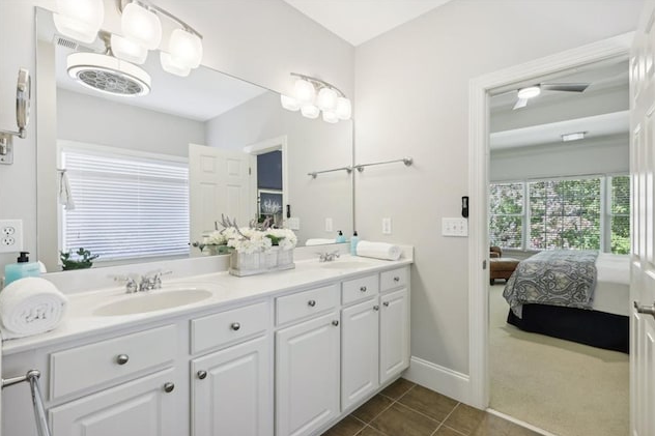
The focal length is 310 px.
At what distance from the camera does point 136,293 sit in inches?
54.1

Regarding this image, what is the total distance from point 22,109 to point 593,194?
280 inches

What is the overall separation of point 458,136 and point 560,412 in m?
1.83

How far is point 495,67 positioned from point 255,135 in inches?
61.9

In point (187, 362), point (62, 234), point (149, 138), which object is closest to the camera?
point (187, 362)

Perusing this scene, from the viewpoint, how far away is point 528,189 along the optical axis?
243 inches

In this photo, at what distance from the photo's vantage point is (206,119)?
1844 millimetres

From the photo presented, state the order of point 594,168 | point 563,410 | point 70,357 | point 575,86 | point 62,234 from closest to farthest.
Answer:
point 70,357 < point 62,234 < point 563,410 < point 575,86 < point 594,168

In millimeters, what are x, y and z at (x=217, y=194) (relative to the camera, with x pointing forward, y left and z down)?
(1879, 660, -143)

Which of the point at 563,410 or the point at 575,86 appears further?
the point at 575,86

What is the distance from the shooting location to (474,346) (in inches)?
78.4

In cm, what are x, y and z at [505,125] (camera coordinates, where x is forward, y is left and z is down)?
(452, -257, -134)

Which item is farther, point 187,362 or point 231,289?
point 231,289

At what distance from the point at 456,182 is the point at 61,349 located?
2.10 metres

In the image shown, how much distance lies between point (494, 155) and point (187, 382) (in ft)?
22.6

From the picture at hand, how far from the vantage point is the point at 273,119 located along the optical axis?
2176mm

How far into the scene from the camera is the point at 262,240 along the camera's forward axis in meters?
1.74

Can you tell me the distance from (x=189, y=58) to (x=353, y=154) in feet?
4.74

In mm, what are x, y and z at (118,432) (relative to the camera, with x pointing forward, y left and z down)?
(1001, 666, 684)

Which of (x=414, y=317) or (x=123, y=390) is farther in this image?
(x=414, y=317)

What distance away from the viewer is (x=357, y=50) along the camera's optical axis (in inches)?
106

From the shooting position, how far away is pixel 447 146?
2.12 m

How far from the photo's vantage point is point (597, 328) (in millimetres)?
2785
